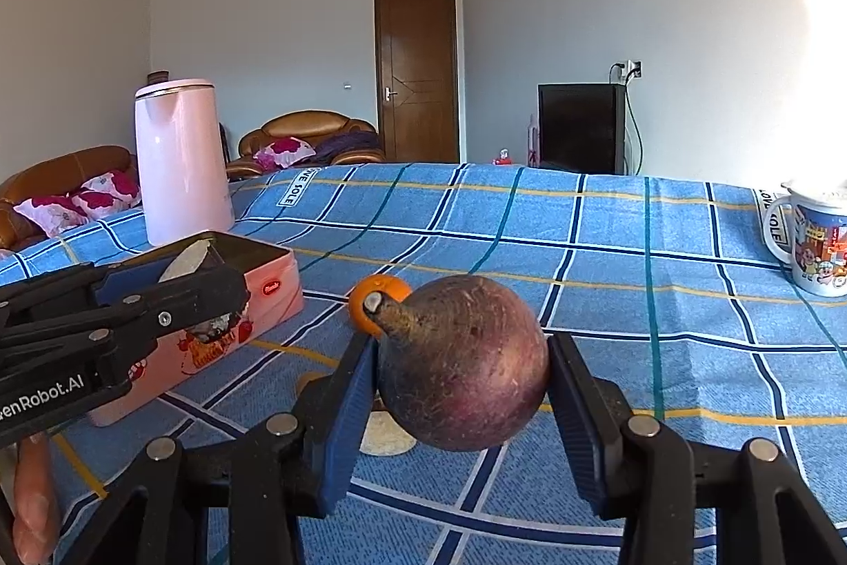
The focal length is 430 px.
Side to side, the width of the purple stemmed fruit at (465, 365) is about 4.3 centimetres.
